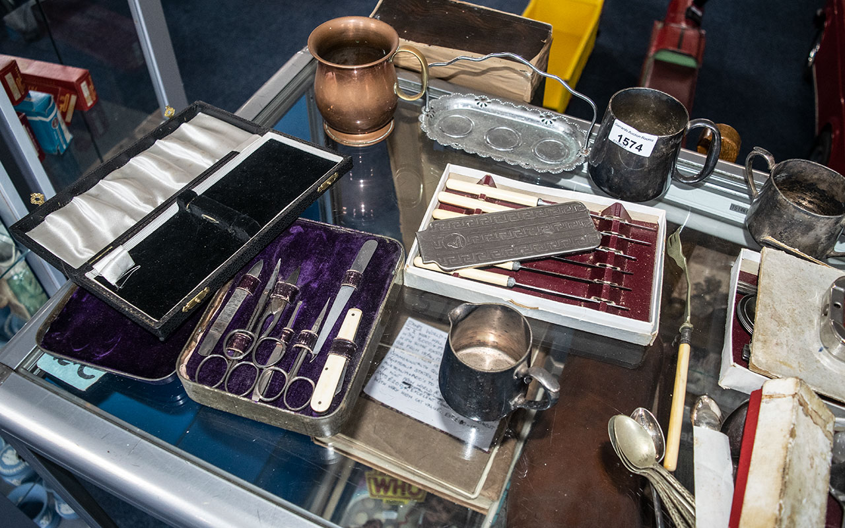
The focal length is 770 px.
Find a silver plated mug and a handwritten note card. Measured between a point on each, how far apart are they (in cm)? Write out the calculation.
Silver plated mug: pixel (645, 145), depth ≈ 65.2 cm
Handwritten note card: pixel (422, 385), depth ≈ 61.5 cm
Offset in the image plane ≈ 27.2 cm
Depth offset = 65.2 - 61.5 = 3.7 cm
Distance = sqrt(offset in the image plane^2 + depth offset^2) = sqrt(27.2^2 + 3.7^2) = 27.5 cm
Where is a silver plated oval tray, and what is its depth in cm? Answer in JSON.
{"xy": [506, 131], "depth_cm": 77.0}
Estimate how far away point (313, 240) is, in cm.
69.1
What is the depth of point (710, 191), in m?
0.74
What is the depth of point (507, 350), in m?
0.59
